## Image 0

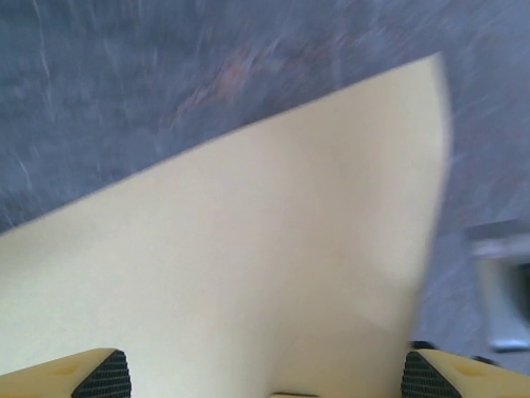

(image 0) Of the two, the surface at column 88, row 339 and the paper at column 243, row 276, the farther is the paper at column 243, row 276.
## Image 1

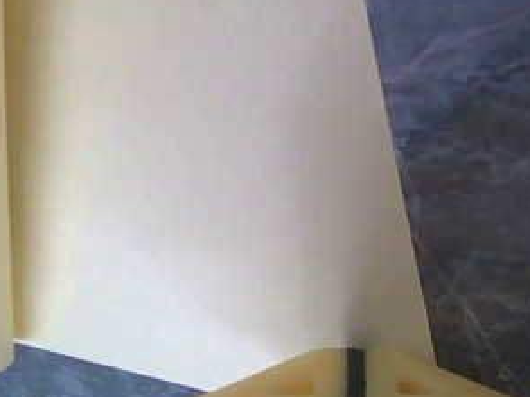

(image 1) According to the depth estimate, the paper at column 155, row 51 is 87 mm from the camera.
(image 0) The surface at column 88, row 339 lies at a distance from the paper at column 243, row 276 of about 64 mm.
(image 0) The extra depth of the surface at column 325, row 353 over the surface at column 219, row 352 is 49 mm.
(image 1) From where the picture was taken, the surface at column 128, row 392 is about 134 mm away.
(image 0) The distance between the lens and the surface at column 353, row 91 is 204 mm.
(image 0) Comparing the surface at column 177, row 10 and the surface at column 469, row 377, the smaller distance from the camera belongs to the surface at column 469, row 377.
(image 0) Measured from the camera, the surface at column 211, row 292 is 159 mm away.
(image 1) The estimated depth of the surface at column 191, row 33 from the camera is 83 mm.
